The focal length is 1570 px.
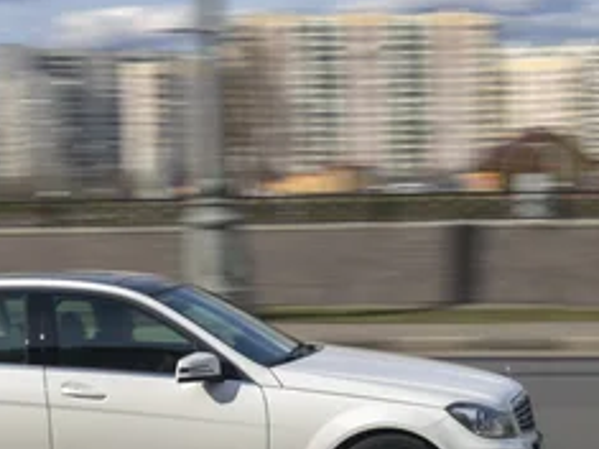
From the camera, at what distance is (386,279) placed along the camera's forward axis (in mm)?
23132

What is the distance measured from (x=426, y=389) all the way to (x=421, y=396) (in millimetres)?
98

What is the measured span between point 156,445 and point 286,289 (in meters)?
15.7

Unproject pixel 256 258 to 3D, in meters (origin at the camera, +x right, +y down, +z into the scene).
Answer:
(-0.64, 0.51, 23.49)

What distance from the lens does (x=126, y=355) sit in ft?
26.1

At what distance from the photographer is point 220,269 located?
738 inches

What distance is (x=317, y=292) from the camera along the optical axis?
23.4 metres

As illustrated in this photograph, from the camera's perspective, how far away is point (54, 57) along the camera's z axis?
67547 millimetres

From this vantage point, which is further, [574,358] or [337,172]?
[337,172]

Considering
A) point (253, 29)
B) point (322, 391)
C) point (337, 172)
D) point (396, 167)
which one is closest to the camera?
point (322, 391)

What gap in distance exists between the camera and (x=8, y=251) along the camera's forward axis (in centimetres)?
2403

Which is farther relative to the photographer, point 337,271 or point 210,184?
point 337,271

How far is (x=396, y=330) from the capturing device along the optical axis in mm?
19627

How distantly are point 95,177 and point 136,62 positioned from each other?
1837 cm

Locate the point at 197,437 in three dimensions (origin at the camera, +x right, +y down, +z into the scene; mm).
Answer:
(-496, 1038, 7697)

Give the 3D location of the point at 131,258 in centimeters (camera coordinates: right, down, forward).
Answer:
(-253, 52, 2383)

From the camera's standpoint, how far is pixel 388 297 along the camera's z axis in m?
23.1

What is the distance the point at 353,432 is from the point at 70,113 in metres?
52.1

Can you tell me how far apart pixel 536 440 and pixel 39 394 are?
8.29 feet

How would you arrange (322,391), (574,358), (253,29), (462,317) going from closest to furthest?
(322,391) < (574,358) < (462,317) < (253,29)

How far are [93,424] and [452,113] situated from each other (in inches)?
2232

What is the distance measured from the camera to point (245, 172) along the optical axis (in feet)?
183

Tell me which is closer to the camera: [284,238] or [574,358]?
[574,358]
